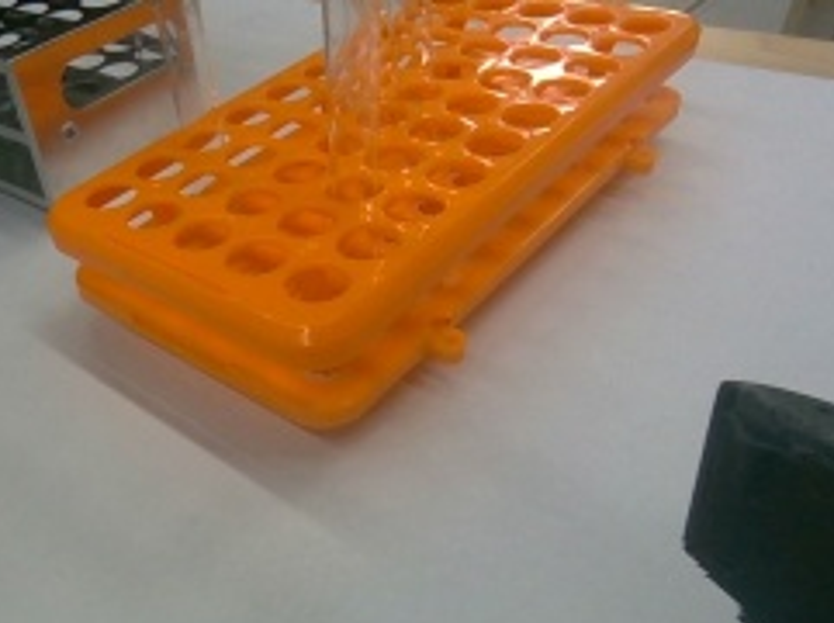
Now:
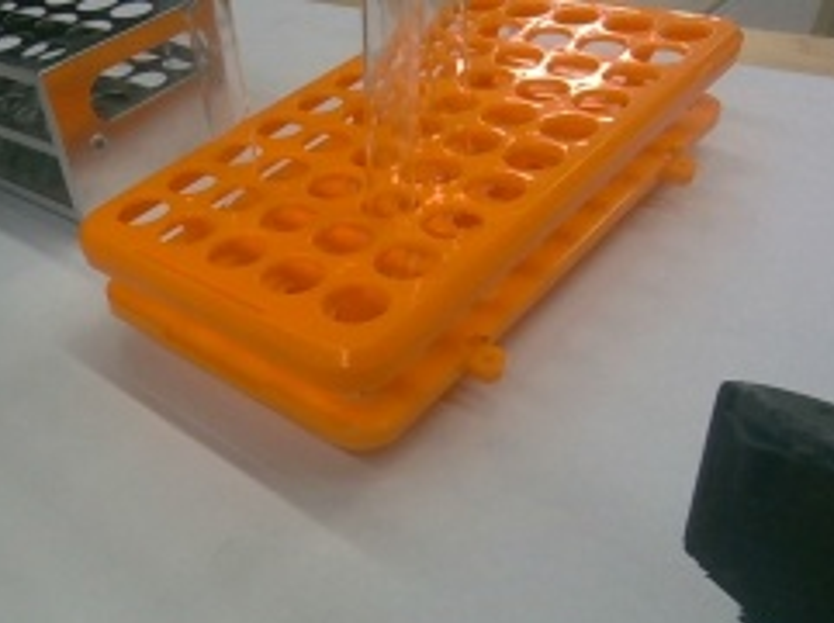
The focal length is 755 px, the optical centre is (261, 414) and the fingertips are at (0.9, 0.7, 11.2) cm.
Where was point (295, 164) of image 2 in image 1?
[263, 151]
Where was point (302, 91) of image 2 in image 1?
[272, 81]
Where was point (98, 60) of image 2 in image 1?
[69, 50]
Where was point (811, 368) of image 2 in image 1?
[767, 351]
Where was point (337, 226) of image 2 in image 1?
[301, 211]
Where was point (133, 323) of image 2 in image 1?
[100, 307]
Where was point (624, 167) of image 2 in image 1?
[584, 156]
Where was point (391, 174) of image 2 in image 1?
[356, 160]
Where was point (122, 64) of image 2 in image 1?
[93, 53]
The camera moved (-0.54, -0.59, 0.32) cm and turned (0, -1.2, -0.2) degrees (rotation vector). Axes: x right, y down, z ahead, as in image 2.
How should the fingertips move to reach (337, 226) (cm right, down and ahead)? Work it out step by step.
Same point in image 1: (301, 211)
Lens distortion: small
Without the rotation = (301, 211) rotated by (0, 1.2, 0.2) degrees = (318, 211)
Disparity in x = 318 - 337 = -19 px
Pixels from centre = 318 - 261 = 57 px
Depth = (focal length * move right - pixels from centre * move ahead) / disparity = (755 * (-0.54) - 57 * 0.32) / (-19) = (-407.7 - 18.24) / (-19) = -425.94 / (-19) = 22.4 cm
Right of the camera = (x - centre x) * depth / focal length = (337 - 261) * 22.4 / 755 = 2.3 cm
Down from the camera = (y - centre y) * depth / focal length = (226 - 414) * 22.4 / 755 = -5.6 cm
From the fingertips = (right, down, depth) - fingertips = (2.3, -5.6, 22.4) - (0.9, 0.7, 11.2) = (1.4, -6.3, 11.2) cm
Between the fingers? no
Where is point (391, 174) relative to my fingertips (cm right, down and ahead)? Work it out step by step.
Same point in image 1: (356, 160)
Lens distortion: small
Without the rotation = (356, 160) rotated by (0, 1.2, 0.2) degrees = (373, 160)
Disparity in x = 373 - 391 = -18 px
Pixels from centre = 373 - 261 = 112 px
Depth = (focal length * move right - pixels from centre * move ahead) / disparity = (755 * (-0.54) - 112 * 0.32) / (-18) = (-407.7 - 35.84) / (-18) = -443.54 / (-18) = 24.6 cm
Right of the camera = (x - centre x) * depth / focal length = (391 - 261) * 24.6 / 755 = 4.2 cm
Down from the camera = (y - centre y) * depth / focal length = (174 - 414) * 24.6 / 755 = -7.8 cm
From the fingertips = (right, down, depth) - fingertips = (4.2, -7.8, 24.6) - (0.9, 0.7, 11.2) = (3.3, -8.5, 13.4) cm
Between the fingers? no
